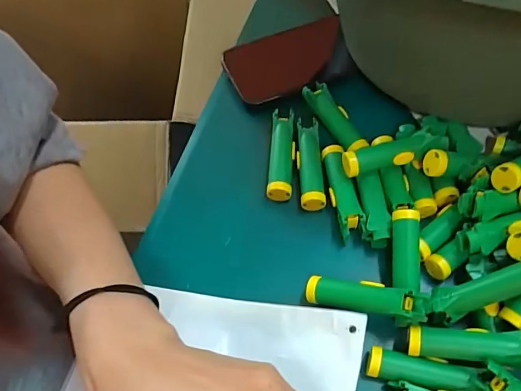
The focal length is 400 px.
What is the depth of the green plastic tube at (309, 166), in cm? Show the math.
Edges: (307, 126), (314, 212)
Physical size: about 7.0 cm
Apparent size = sqrt((314 - 307)^2 + (212 - 126)^2) = 86 px
Distance from the camera = focal length * physical size / apparent size = 400 * 7.0 / 86 = 32.6 cm
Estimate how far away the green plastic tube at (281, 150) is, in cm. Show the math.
Edges: (284, 116), (278, 202)
Physical size: about 7.1 cm
Apparent size = sqrt((284 - 278)^2 + (202 - 116)^2) = 86 px
Distance from the camera = focal length * physical size / apparent size = 400 * 7.1 / 86 = 33.0 cm
